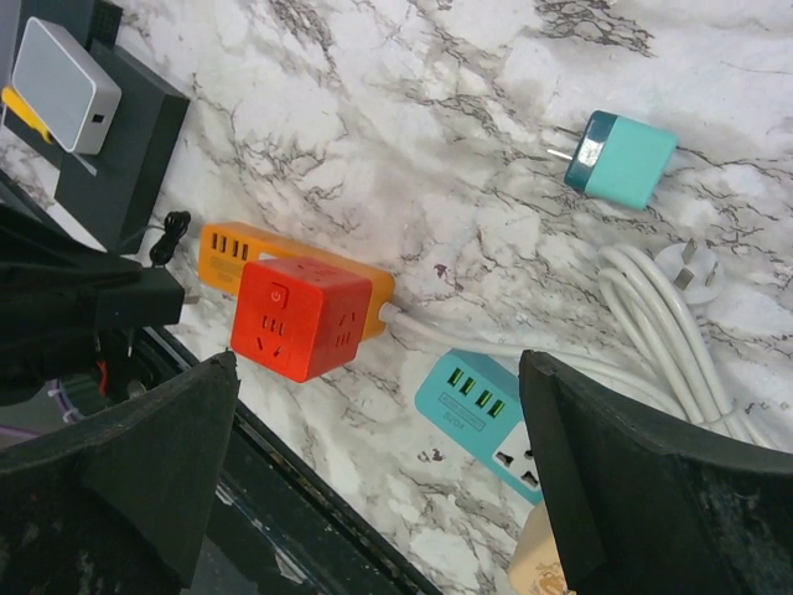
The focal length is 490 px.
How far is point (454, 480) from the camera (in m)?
0.354
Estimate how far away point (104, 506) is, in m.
0.082
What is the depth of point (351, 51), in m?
0.335
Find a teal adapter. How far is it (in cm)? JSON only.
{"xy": [468, 397], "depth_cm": 30.5}
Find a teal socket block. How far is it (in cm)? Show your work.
Pixel: (621, 158)
Opposite edges: (579, 144), (662, 175)
Size in the image = √((662 − 579)² + (175 − 144)²) = 89 px
Actual size ≈ 4.4 cm
Distance from the camera = focal length × actual size ÷ size in the image = 490 × 4.4 ÷ 89 = 24.2 cm
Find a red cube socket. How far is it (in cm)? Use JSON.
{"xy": [301, 306], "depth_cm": 27.5}
